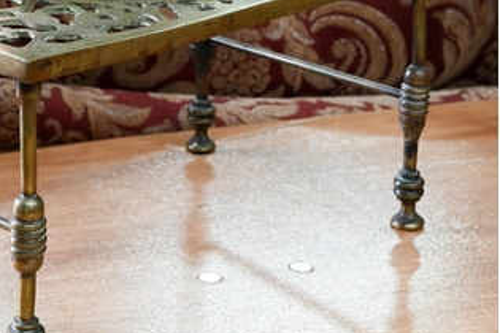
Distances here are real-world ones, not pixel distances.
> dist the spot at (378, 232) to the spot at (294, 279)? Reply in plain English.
The distance of the spot at (378, 232) from the spot at (294, 279) is about 0.15 metres.
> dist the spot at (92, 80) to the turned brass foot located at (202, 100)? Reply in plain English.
The distance of the spot at (92, 80) from the turned brass foot located at (202, 100) is about 0.15 metres.
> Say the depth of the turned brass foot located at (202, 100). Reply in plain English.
The depth at the turned brass foot located at (202, 100) is 2.40 metres.
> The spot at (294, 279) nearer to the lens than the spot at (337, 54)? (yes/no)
Yes
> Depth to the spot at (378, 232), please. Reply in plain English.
From the lens, the spot at (378, 232) is about 2.17 metres away.
